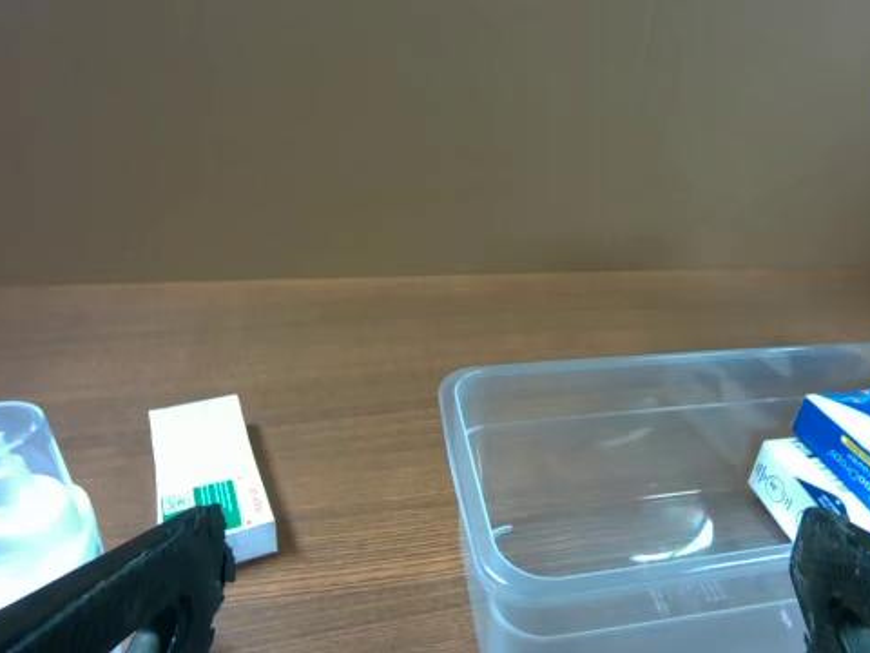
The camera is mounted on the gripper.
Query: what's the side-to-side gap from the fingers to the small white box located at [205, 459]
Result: 6.6 in to the left
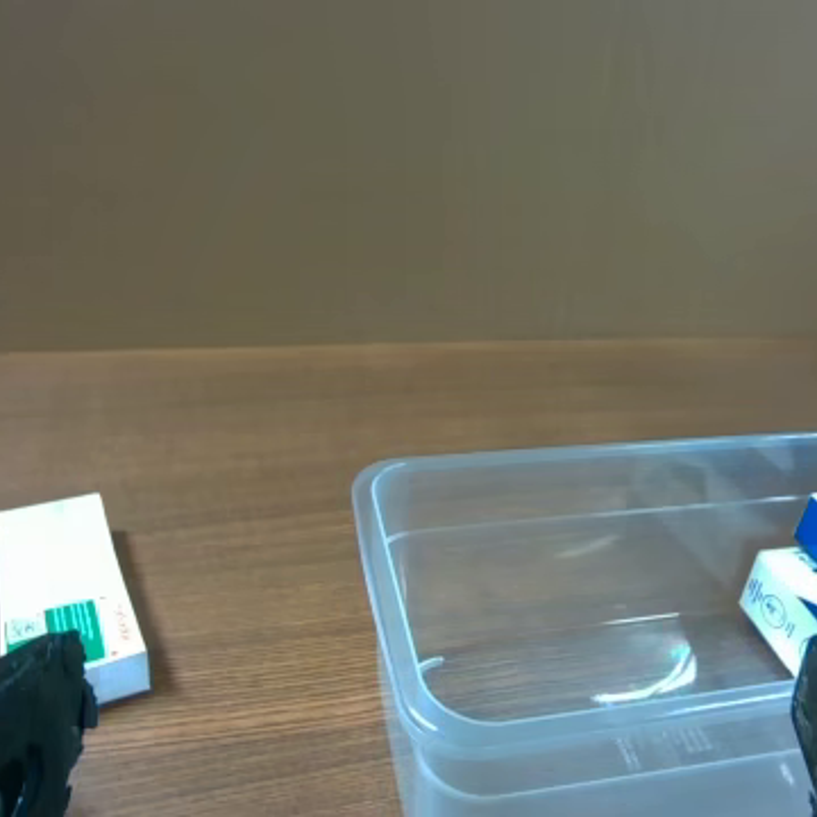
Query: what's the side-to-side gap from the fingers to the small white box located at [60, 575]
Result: 6.6 in to the left
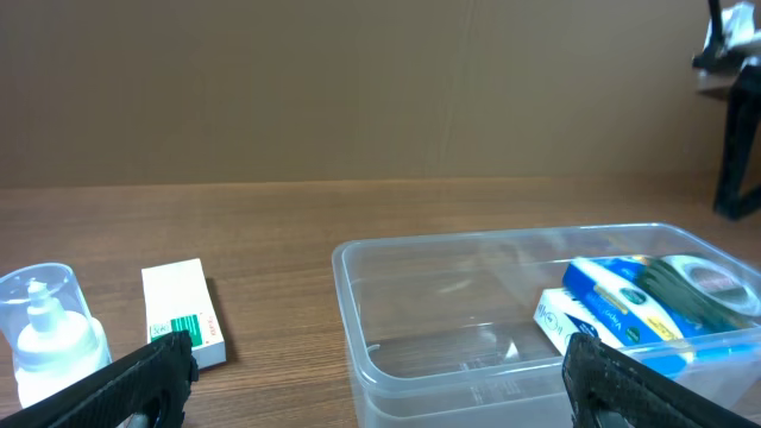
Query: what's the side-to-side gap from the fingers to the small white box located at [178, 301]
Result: 6.6 in to the left
